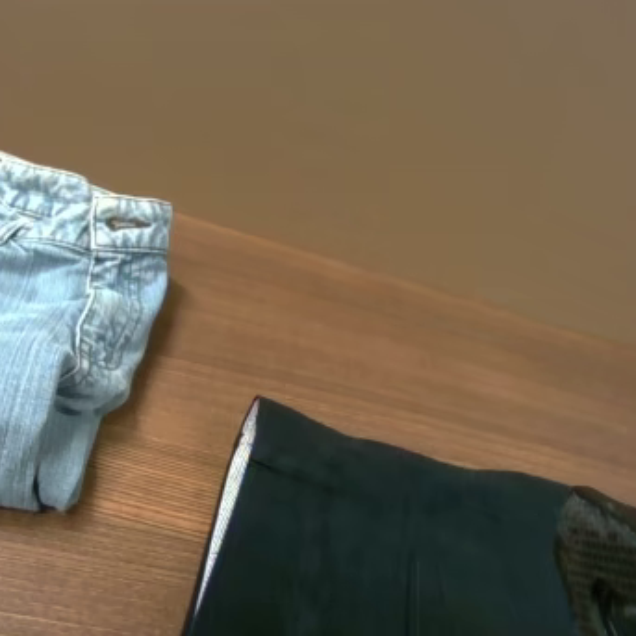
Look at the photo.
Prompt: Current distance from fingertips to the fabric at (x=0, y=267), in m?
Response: The fabric at (x=0, y=267) is 0.335 meters away.

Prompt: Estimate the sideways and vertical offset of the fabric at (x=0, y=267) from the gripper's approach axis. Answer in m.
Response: It's 0.171 meters to the left and 0.074 meters down in the gripper's frame.

